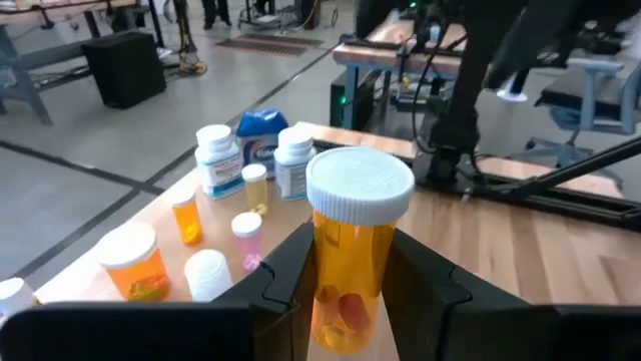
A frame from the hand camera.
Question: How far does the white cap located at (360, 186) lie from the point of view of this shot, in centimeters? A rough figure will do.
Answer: 8 centimeters

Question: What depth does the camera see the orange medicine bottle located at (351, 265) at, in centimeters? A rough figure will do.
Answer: 9 centimeters

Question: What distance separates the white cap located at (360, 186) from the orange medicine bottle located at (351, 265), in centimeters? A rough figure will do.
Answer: 2 centimeters

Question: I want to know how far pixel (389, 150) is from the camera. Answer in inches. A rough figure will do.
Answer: 31 inches

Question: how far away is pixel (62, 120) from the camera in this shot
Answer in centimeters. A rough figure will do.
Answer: 282 centimeters

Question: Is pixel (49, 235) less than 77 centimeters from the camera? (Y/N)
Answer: N

